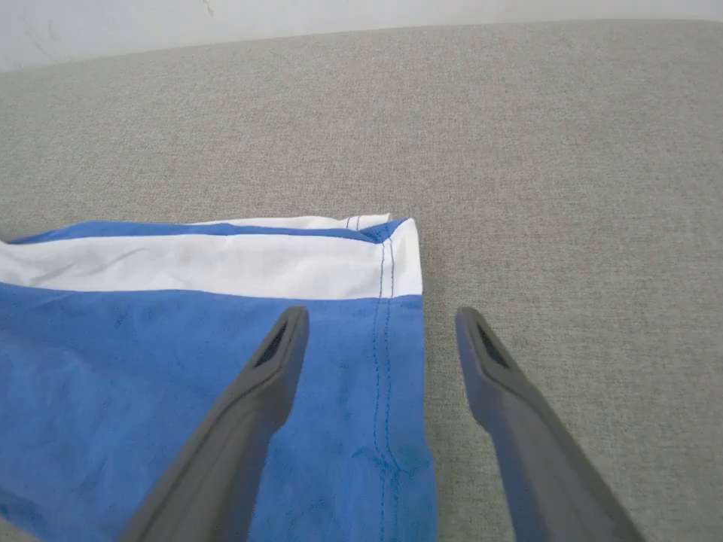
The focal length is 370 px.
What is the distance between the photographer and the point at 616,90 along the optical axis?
25.5 centimetres

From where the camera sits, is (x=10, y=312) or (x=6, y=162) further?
(x=6, y=162)

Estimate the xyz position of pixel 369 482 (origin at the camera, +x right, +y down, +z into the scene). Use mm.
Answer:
(3, 81, 135)

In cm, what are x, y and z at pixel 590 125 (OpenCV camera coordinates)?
(14.7, -9.4, 23.5)

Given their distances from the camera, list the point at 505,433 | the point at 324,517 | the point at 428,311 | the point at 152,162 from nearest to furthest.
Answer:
the point at 505,433
the point at 324,517
the point at 428,311
the point at 152,162

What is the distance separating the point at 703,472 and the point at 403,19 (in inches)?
19.56

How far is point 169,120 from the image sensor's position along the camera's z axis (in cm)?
30.2

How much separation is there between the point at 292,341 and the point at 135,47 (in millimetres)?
555

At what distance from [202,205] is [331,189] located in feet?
0.267

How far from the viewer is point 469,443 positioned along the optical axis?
14.4 centimetres

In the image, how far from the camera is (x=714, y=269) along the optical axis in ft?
0.547

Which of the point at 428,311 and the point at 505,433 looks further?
the point at 428,311

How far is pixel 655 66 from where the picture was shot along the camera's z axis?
26.9 cm

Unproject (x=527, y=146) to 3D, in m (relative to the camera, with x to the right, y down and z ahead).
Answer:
(0.103, -0.077, 0.230)

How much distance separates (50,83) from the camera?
37.9cm

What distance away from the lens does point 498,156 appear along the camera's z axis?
0.744 ft

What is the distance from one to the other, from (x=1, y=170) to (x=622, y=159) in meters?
0.442

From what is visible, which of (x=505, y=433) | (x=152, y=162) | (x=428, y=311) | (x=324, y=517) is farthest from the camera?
(x=152, y=162)

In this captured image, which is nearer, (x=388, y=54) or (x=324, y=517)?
(x=324, y=517)

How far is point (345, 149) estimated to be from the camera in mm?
251

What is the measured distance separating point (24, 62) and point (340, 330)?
61.3 cm

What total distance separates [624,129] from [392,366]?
0.214 metres

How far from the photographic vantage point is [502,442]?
0.074 metres
